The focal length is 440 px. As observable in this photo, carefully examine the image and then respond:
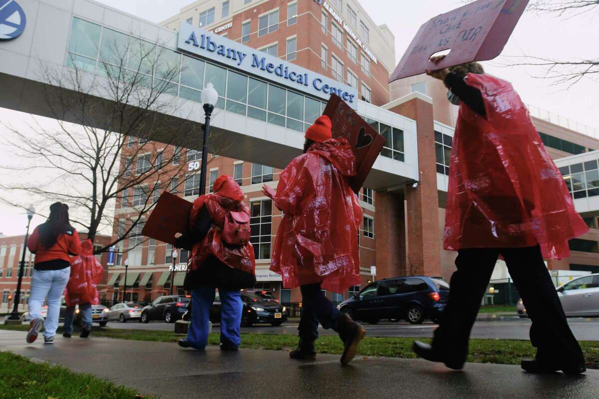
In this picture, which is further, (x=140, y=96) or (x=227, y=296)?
(x=140, y=96)

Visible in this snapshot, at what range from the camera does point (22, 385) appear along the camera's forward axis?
2.42 metres

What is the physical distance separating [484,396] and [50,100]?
17.0m

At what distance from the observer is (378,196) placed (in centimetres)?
3275

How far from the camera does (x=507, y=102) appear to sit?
2764 mm

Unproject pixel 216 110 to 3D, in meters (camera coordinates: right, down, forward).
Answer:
(-3.80, -4.06, 20.25)

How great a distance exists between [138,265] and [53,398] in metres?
47.4

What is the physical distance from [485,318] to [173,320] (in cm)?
1466

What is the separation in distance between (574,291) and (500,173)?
540 inches

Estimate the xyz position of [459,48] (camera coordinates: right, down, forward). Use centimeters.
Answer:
(90, -85, 249)

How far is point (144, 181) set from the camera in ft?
40.3

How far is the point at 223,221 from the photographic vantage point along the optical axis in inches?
186

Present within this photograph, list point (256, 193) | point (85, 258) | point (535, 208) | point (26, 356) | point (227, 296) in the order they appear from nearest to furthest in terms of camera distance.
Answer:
point (535, 208) → point (26, 356) → point (227, 296) → point (85, 258) → point (256, 193)

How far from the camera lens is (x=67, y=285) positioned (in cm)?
730

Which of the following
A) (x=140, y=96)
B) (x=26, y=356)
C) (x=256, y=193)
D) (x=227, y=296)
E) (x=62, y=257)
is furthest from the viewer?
(x=256, y=193)

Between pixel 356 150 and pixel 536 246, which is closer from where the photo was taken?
pixel 536 246

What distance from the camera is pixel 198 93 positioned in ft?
66.5

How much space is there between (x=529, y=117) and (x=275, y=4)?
4234 cm

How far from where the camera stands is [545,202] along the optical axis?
8.63ft

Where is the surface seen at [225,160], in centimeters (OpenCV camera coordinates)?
(-670, -350, 4000)

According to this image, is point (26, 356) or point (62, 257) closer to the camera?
point (26, 356)

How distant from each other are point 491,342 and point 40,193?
11535 millimetres

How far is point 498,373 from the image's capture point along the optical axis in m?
2.59
